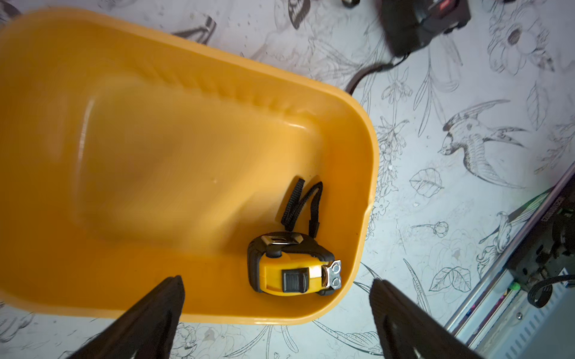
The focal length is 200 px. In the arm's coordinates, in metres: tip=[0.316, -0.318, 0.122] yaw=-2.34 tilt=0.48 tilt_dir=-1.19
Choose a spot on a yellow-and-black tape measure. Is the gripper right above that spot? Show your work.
Yellow-and-black tape measure: pixel (293, 267)
Going straight down, the gripper lands at: (260, 236)
Error right in the image ~ 0.020 m
Error up in the image ~ -0.013 m
Image right, in the arm's axes = (cos(yaw), sin(yaw)) = (cos(-2.34), sin(-2.34)) = (-0.696, -0.718)
Image up, in the arm's axes = (-sin(yaw), cos(yaw)) = (0.718, -0.696)
Move = error right * image right + error up * image up = 0.020 * (-0.696, -0.718) + (-0.013) * (0.718, -0.696) = (-0.023, -0.005) m
New position = tip + move = (0.316, -0.318) + (-0.023, -0.005) = (0.293, -0.323) m
Length of the move = sqrt((-0.023)**2 + (-0.005)**2) = 0.024 m
Lined up (within 0.02 m)? 0.024 >= 0.02, so no
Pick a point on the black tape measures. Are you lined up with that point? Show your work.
Black tape measures: pixel (420, 21)
Going straight down, the gripper lands at: (260, 236)
Error right in the image ~ 0.143 m
Error up in the image ~ 0.176 m
Image right, in the arm's axes = (cos(yaw), sin(yaw)) = (cos(-2.34), sin(-2.34)) = (-0.696, -0.718)
Image up, in the arm's axes = (-sin(yaw), cos(yaw)) = (0.718, -0.696)
Move = error right * image right + error up * image up = 0.143 * (-0.696, -0.718) + 0.176 * (0.718, -0.696) = (0.027, -0.225) m
New position = tip + move = (0.316, -0.318) + (0.027, -0.225) = (0.343, -0.543) m
Length of the move = sqrt(0.027**2 + (-0.225)**2) = 0.227 m
Lined up (within 0.02 m)? 0.227 >= 0.02, so no
